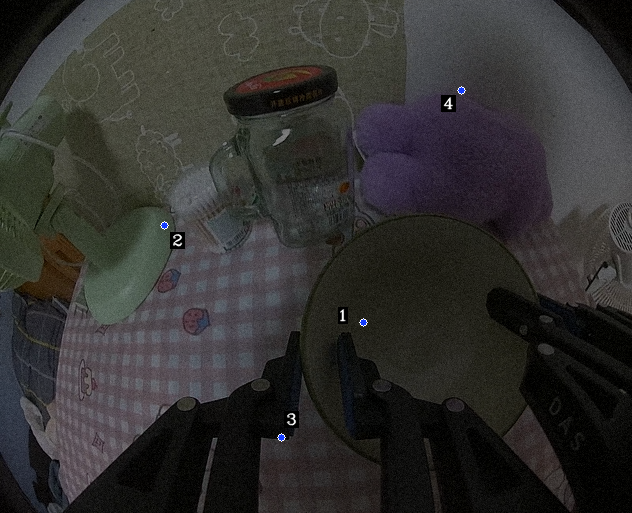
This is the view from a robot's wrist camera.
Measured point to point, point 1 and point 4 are 0.25 m apart.
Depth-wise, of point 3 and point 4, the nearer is point 3.
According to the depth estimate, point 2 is 0.25 m from the camera.
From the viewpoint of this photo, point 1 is 0.14 m away.
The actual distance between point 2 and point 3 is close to 0.27 m.
